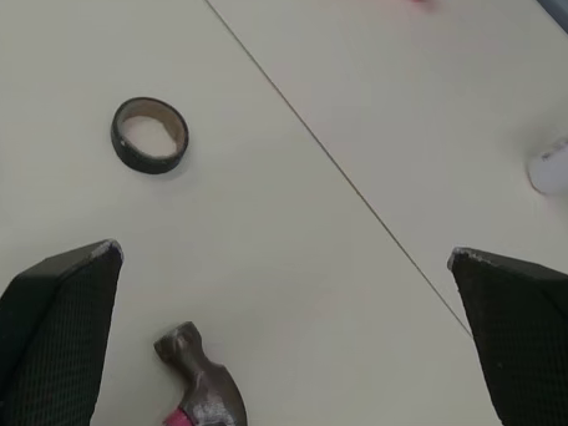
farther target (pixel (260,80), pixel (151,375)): pixel (260,80)
